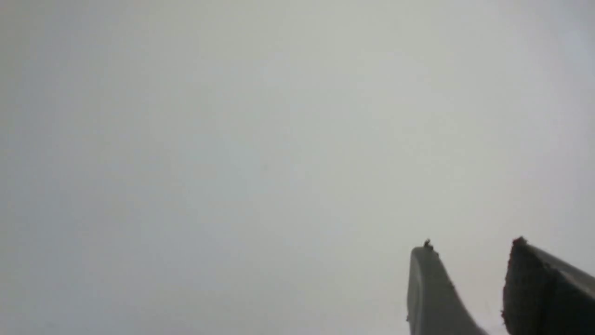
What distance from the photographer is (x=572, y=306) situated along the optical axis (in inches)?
3.29

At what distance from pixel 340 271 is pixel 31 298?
15.68 inches

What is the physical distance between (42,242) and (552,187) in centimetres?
68.0

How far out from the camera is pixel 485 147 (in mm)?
574

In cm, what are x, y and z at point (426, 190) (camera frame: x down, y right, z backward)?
(2.0, 16.1, -56.8)

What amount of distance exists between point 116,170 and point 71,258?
0.127 meters

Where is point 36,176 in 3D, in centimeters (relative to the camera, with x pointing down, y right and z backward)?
(0.2, -33.9, -53.1)

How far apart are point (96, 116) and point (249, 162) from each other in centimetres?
19.8

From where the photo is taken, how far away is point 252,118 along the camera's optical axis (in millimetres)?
545

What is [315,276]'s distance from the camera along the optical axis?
556mm

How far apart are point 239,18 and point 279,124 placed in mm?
143

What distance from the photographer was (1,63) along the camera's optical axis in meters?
0.518

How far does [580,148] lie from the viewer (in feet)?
1.928

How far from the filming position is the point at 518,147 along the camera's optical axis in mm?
579

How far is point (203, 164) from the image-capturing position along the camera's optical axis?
0.541 metres

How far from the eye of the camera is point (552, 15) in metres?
0.573

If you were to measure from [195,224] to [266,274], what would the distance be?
0.111 meters

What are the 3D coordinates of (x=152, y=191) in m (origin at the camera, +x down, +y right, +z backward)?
(0.022, -0.196, -0.539)
